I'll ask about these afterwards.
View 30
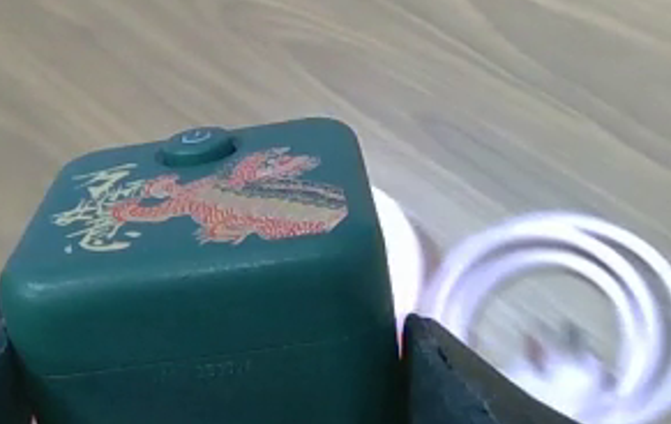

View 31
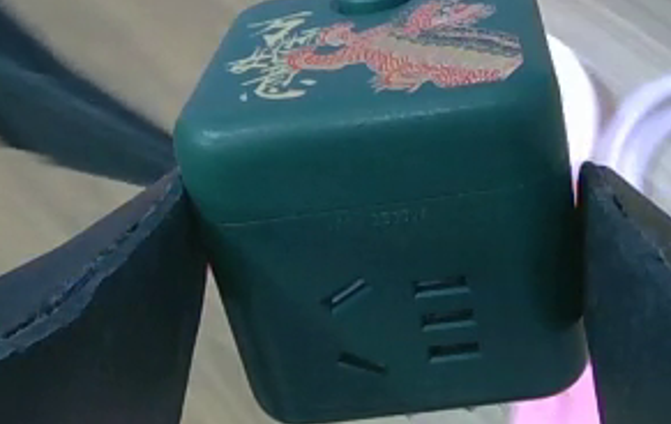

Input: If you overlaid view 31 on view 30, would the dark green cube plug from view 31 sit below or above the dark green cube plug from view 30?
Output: above
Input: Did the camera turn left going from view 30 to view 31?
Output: yes
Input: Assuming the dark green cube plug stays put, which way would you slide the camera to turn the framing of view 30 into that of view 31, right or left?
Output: left
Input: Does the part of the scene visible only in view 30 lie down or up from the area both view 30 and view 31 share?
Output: up
